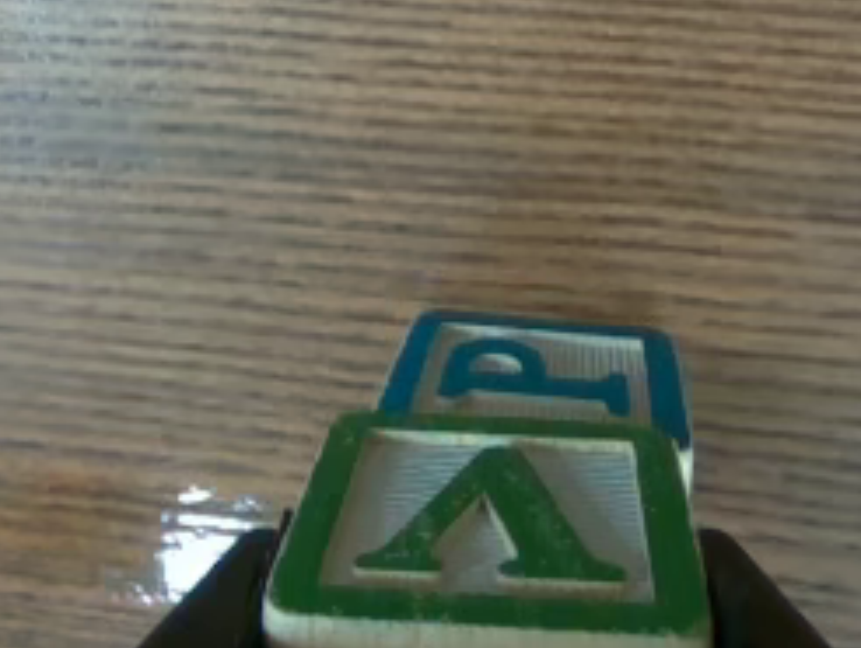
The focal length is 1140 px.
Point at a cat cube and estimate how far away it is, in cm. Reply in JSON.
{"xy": [491, 544], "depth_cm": 8.4}
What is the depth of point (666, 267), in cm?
12.8
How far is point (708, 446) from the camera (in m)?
0.132
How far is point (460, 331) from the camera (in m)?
0.122
